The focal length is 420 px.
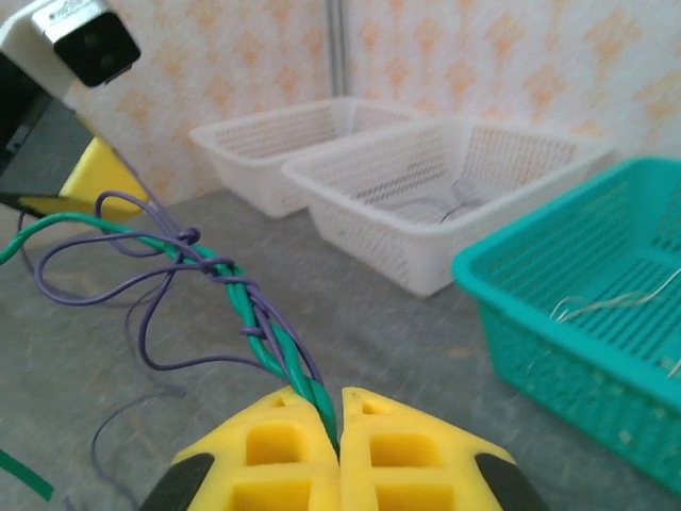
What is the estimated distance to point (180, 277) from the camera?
1.650 feet

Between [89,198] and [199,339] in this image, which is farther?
[199,339]

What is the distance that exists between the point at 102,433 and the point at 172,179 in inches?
20.20

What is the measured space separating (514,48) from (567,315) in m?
0.392

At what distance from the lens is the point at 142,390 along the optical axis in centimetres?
35.5

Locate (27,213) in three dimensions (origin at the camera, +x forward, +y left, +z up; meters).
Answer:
(0.224, 0.172, 0.021)

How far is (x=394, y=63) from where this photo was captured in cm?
75.8

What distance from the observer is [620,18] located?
0.469m

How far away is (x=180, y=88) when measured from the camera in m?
0.691

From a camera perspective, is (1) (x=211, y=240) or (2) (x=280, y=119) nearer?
(1) (x=211, y=240)

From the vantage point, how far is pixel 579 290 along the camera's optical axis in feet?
1.369

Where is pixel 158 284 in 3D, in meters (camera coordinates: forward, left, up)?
(0.493, 0.222, -0.039)

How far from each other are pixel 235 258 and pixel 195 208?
19.7 centimetres

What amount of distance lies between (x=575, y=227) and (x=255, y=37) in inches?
24.60

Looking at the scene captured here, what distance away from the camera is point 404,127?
622 mm

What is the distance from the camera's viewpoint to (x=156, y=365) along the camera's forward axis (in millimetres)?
377

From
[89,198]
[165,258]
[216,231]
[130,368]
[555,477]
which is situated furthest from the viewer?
[216,231]
